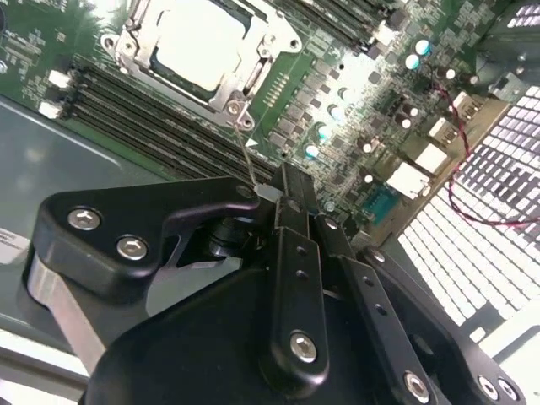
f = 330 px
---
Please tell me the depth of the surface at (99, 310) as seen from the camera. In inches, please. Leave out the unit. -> 2.6
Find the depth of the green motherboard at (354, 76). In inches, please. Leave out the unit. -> 8.3
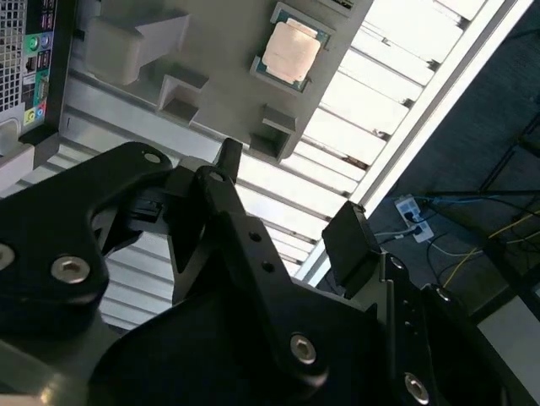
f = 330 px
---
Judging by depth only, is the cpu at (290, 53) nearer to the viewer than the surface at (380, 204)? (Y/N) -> Y
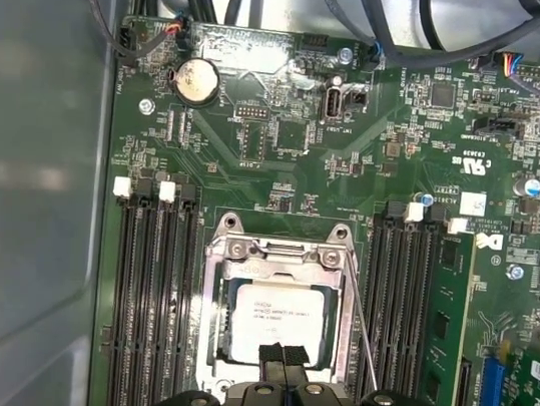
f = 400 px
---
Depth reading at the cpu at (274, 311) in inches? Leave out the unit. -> 7.6
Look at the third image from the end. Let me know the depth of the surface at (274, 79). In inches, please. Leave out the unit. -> 8.3
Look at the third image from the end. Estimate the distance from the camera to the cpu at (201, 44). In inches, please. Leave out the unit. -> 7.6
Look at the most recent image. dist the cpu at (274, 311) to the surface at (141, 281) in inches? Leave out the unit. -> 2.7
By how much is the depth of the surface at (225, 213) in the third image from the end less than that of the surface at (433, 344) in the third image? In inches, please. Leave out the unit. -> 3.7
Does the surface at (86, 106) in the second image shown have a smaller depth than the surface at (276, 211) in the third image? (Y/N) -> N
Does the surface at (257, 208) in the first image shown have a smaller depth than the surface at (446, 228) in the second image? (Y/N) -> Y
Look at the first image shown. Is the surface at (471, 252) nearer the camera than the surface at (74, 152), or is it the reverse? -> surface at (471, 252)
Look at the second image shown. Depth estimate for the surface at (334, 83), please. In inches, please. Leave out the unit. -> 12.9
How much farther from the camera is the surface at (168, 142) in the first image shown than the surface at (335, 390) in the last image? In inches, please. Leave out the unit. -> 4.3
